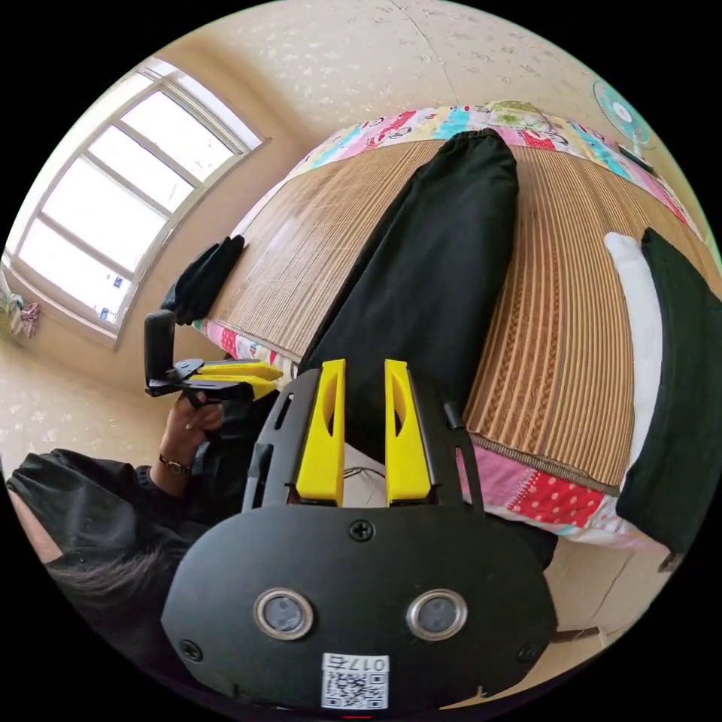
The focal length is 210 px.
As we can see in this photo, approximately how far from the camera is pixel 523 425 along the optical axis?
0.534 ft

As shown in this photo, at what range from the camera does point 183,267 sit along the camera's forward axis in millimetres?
999

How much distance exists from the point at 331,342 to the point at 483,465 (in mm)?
232

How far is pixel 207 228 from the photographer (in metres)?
0.996

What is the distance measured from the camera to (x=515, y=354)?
7.36 inches

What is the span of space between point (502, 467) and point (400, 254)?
305mm

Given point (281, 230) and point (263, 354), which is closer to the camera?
point (263, 354)

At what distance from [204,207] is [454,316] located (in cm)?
168.1

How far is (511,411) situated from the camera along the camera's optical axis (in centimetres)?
17.2

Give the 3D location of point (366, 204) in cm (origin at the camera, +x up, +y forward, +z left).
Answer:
(37.7, 39.5, -1.5)

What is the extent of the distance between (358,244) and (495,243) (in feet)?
0.791

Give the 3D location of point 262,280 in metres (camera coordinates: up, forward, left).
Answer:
(0.220, 0.466, 0.244)

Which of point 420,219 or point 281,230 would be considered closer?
point 420,219

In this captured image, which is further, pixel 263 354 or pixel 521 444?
pixel 263 354

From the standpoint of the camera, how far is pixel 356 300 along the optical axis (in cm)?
28.6

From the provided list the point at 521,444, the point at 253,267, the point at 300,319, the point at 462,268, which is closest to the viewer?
the point at 521,444

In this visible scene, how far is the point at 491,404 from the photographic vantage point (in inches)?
7.25

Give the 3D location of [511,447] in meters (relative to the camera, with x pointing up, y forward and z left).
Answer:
(-0.074, 0.161, -0.143)

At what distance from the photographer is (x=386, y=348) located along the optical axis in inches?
9.54

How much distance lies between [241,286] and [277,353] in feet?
1.154

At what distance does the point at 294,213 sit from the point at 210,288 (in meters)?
0.378

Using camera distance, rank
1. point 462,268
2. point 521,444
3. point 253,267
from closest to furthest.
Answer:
point 521,444 < point 462,268 < point 253,267

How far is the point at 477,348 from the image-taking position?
20.2 centimetres
